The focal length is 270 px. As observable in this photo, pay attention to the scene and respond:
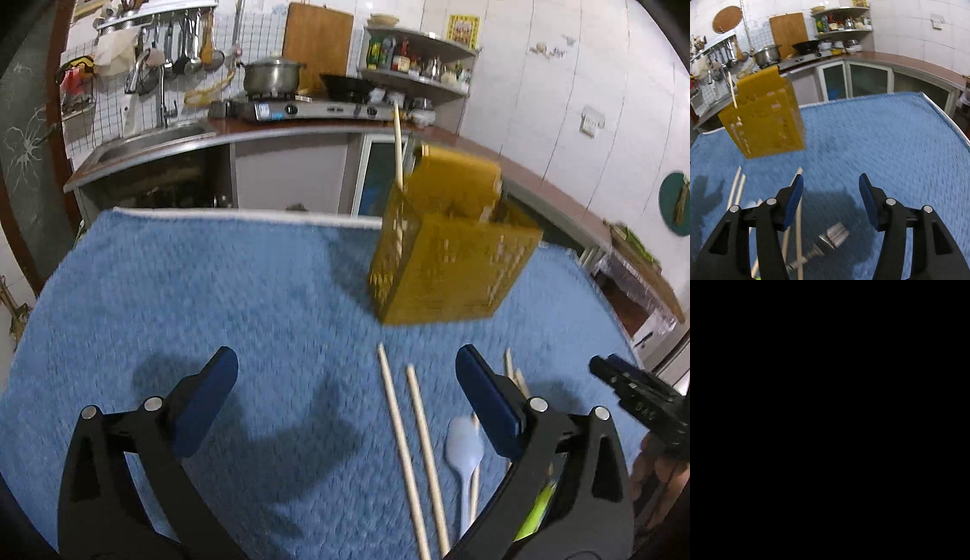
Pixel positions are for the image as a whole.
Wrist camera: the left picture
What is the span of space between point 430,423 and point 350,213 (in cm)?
122.8

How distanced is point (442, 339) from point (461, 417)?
0.289 feet

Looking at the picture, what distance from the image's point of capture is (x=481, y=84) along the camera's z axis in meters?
1.209

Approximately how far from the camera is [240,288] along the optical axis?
27.1 centimetres

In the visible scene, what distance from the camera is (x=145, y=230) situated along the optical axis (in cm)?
31.5

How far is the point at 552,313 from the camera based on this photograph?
1.044ft

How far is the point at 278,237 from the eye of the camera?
34.8cm

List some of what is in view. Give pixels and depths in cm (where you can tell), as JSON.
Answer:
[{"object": "bottles", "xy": [388, 53], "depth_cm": 122.3}, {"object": "yellow poster", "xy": [464, 30]}]

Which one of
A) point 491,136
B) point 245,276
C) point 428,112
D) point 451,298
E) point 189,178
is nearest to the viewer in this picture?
point 451,298

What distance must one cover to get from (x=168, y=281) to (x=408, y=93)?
6.290 feet

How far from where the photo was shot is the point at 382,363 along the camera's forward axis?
229 mm

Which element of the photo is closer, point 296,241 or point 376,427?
point 376,427

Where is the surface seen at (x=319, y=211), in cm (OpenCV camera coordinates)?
(-12.3, -31.2, 129.5)

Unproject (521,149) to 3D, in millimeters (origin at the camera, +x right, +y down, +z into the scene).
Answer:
(1062, -752, 1214)

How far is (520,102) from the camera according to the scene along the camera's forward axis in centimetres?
107.1

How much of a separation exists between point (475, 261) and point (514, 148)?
156.8 centimetres

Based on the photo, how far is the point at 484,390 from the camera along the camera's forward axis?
79 millimetres

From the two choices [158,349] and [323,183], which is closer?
[158,349]
